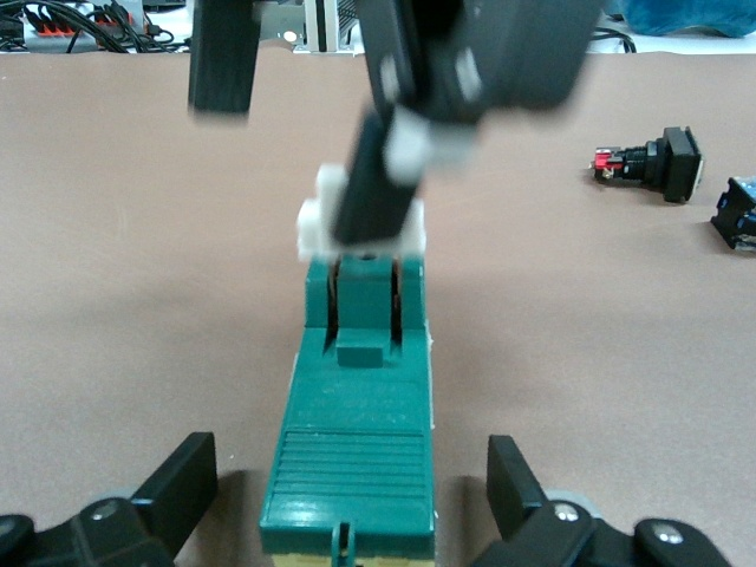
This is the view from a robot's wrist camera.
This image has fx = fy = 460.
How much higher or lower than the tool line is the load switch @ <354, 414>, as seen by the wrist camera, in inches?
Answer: Up by 1.2 inches
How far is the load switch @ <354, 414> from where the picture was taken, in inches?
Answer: Approx. 5.1 inches
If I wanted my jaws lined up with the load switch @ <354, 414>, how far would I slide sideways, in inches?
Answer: Right by 0.1 inches
